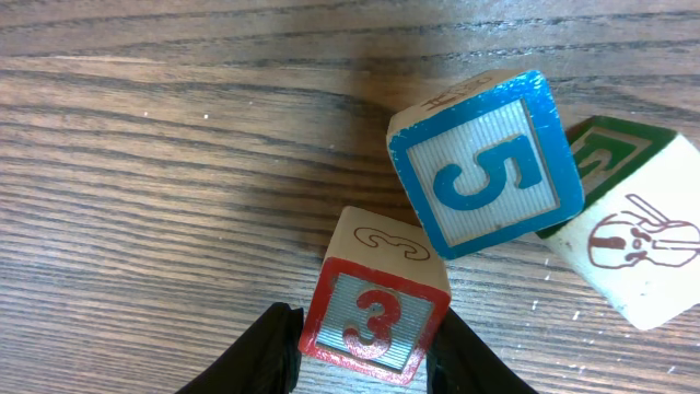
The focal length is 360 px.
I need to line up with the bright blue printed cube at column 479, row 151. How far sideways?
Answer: 0.025 m to the right or so.
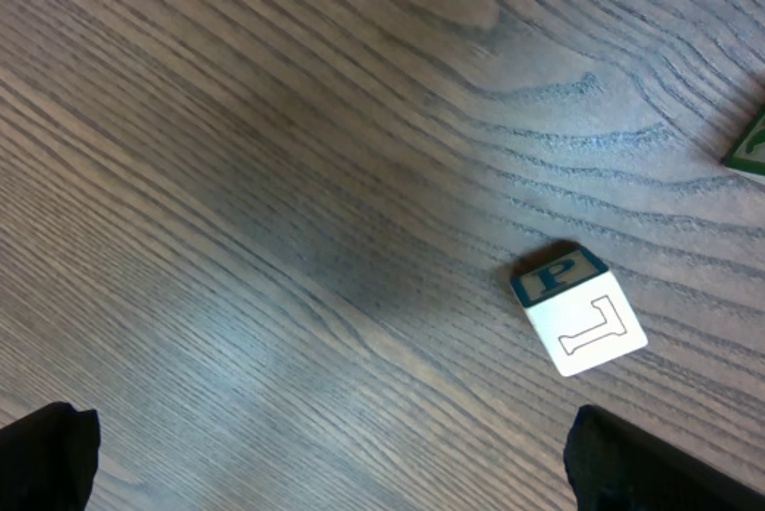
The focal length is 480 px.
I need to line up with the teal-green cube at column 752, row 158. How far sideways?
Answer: 0.138 m to the right or so.
